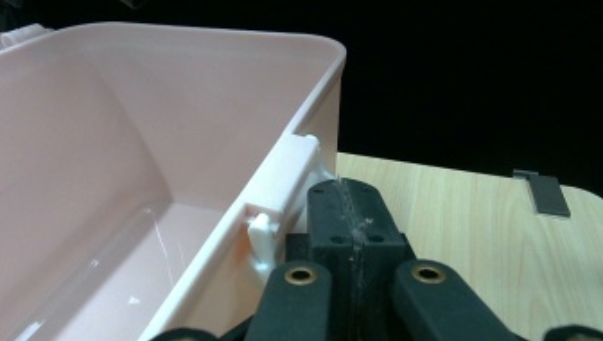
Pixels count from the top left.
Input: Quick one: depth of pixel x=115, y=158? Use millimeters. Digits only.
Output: 254
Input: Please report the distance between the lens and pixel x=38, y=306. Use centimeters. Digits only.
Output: 21.5
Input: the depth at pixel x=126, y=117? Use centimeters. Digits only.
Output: 25.0
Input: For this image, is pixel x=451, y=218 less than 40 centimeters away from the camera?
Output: Yes.
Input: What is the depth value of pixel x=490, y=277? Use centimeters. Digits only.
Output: 22.7
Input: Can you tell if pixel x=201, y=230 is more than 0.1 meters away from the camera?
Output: Yes.
